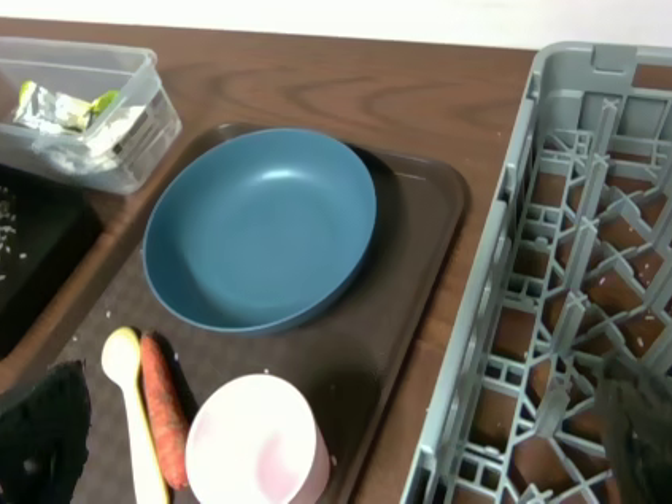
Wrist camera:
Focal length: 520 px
Q1. Lining up with the pink cup — what's the left/right and up/down move for the gripper, in centimeters? Format: JSON Count right and up as positive.
A1. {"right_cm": -4.1, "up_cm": -16.7}

Q2. Check whether the pale yellow spoon sits less than 80 centimetres away from the jaw tips. Format: JSON
A2. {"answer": true}

Q3. Moving forward 29 centimetres along where it's aimed, does the hand stay short of the pink cup? Format: JSON
A3. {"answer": false}

